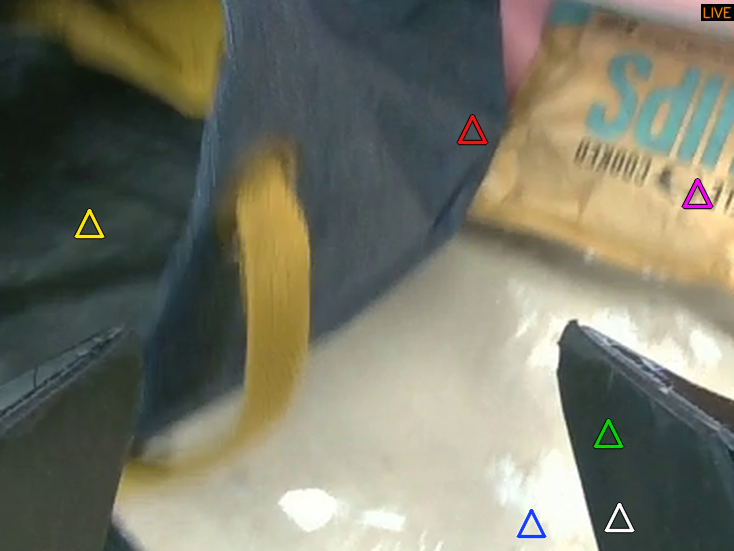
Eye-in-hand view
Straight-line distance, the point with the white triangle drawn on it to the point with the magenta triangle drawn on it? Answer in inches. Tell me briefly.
They're about 11.8 inches apart.

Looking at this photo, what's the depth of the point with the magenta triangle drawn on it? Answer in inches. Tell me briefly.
The point with the magenta triangle drawn on it sits about 14.8 inches away.

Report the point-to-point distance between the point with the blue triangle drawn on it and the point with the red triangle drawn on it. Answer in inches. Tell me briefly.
Somewhere around 8.6 inches.

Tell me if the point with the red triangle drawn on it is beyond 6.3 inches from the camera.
Yes

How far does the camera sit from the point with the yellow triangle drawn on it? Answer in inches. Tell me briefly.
The point with the yellow triangle drawn on it sits about 18.6 inches away.

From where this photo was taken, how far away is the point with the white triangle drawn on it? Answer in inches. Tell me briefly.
Its depth is about 4.6 inches.

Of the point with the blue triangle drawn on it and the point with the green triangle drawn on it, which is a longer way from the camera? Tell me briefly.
The point with the blue triangle drawn on it, it's more distant.

